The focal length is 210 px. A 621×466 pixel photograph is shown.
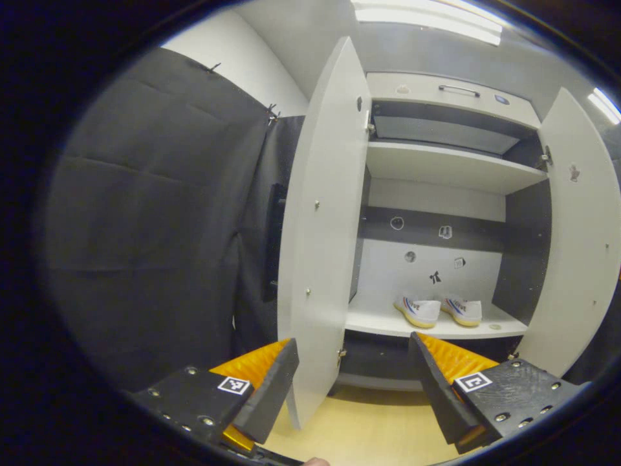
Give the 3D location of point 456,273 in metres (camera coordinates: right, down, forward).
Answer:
(0.492, 0.160, 0.565)

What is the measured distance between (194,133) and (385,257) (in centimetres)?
102.8

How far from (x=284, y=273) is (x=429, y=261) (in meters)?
0.602

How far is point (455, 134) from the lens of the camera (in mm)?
471

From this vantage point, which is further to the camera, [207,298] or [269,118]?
[269,118]

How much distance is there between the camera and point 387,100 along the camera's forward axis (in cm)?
41.1

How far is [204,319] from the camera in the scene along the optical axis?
86.0 centimetres

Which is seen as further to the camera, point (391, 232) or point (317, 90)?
point (391, 232)

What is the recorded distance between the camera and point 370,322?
45.1 cm

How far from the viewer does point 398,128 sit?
0.551m

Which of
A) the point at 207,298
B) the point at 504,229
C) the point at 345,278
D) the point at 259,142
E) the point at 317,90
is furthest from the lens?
the point at 259,142

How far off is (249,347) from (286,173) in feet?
3.948

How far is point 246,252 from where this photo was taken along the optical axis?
1.095 metres

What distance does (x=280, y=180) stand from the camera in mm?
1122

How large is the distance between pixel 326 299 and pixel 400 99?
1.813 ft

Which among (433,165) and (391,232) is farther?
(391,232)

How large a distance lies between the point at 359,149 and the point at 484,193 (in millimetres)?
522

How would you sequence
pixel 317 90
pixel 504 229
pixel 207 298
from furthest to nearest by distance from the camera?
pixel 207 298
pixel 504 229
pixel 317 90

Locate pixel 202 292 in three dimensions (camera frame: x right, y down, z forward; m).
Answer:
(-0.539, 0.321, 0.875)

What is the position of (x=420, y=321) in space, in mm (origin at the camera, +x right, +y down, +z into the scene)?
(245, 236, 384)

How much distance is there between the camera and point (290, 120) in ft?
3.910

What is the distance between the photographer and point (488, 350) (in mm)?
375

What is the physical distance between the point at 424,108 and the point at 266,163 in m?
0.959
